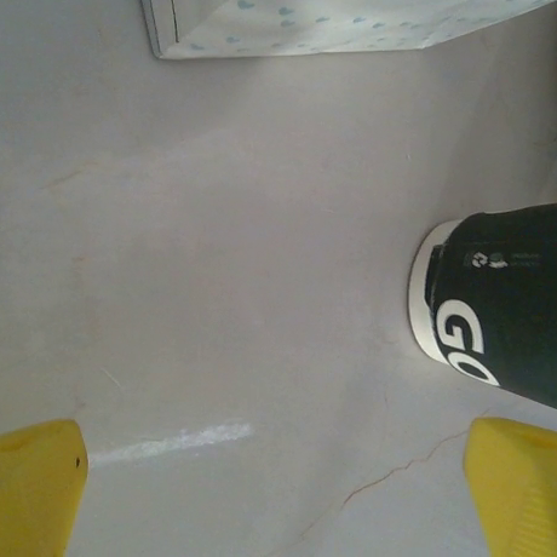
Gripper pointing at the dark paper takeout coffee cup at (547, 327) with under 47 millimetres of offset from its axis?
No.
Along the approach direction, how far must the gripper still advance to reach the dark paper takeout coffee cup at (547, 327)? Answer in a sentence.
Counting only the direction the gripper points, the dark paper takeout coffee cup at (547, 327) is ahead of the jaw tips by 46 millimetres.
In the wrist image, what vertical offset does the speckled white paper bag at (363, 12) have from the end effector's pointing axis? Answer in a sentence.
The up/down offset of the speckled white paper bag at (363, 12) from the tool axis, in the end effector's frame, is 77 millimetres up.
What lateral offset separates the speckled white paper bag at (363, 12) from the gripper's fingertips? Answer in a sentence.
The side-to-side move that centers the gripper on the speckled white paper bag at (363, 12) is 20 millimetres to the right.
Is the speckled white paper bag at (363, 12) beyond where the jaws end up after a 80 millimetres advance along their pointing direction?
No.
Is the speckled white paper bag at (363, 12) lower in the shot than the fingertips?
No.
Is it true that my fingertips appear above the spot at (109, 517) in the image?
Yes.
